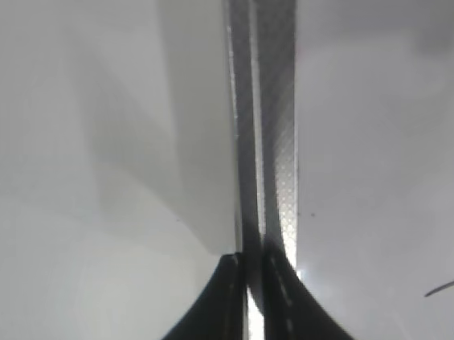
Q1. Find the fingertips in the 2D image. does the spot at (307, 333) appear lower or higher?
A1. Lower.

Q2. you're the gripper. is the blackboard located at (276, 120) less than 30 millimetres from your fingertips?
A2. Nope.

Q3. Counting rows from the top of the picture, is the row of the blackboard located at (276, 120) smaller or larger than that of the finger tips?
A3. Smaller.

